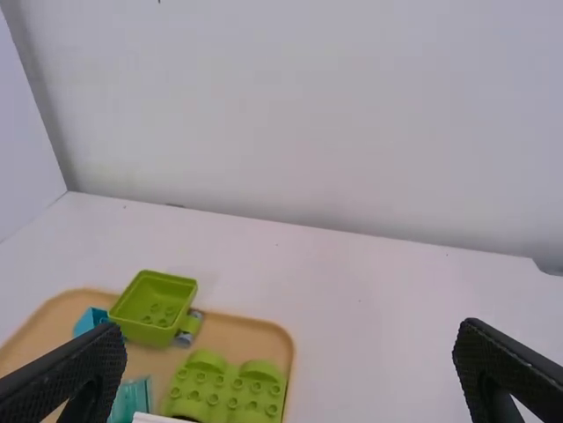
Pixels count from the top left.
In camera coordinates, pixel (531, 125) has a depth of 41.6 centimeters.
In camera coordinates, pixel (472, 257) has a depth of 48.6 centimeters.
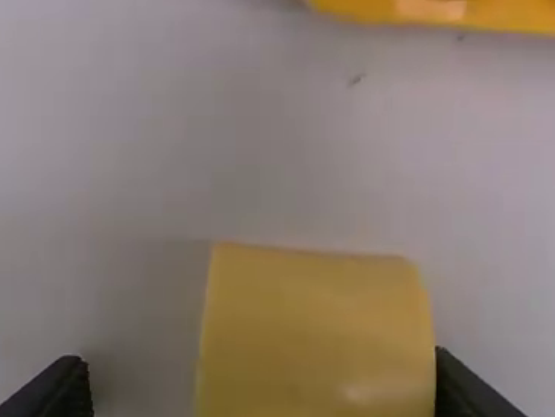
In camera coordinates, pixel (367, 180) has a depth of 9.4 centimeters.
In camera coordinates, pixel (5, 335) has a depth of 9.9 centimeters.
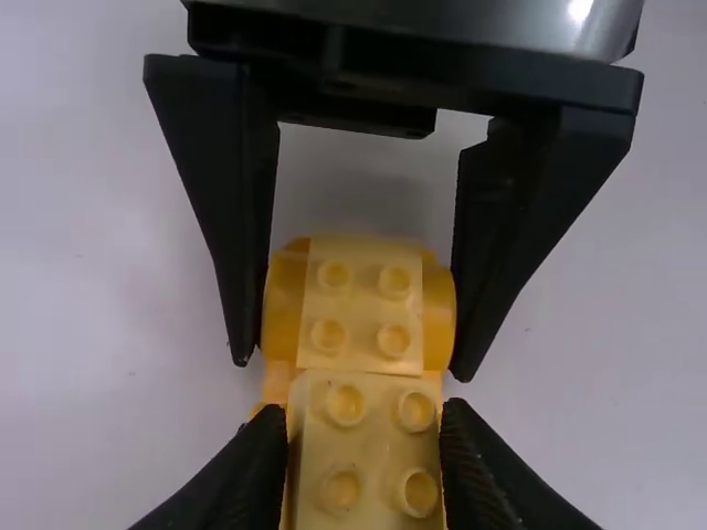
In camera coordinates, pixel (19, 476) has a depth of 12.1 centimeters.
In camera coordinates, pixel (565, 200) has a depth of 9.9 centimeters.
